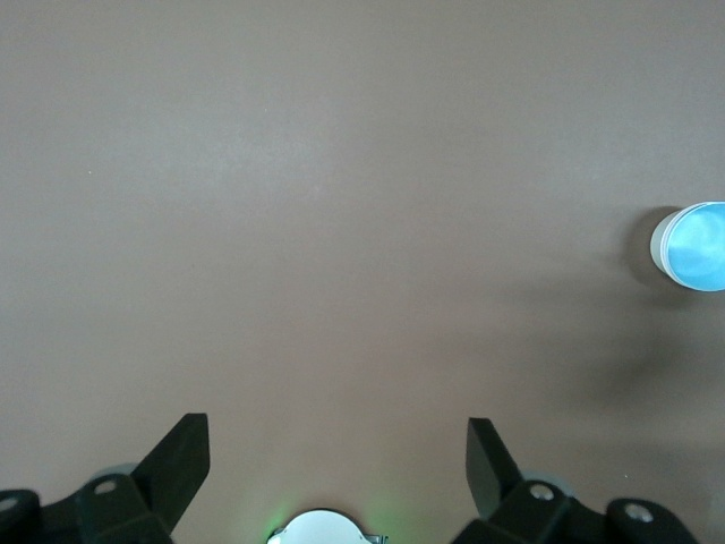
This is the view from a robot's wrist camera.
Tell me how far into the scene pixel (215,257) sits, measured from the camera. Approximately 0.68 m
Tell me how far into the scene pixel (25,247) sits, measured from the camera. Approximately 0.69 m
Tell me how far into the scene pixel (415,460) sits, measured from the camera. Approximately 0.71 m
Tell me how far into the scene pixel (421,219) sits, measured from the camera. Approximately 0.65 m
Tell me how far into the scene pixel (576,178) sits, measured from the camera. Approximately 0.63 m
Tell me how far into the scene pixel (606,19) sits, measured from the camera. Approximately 0.60 m
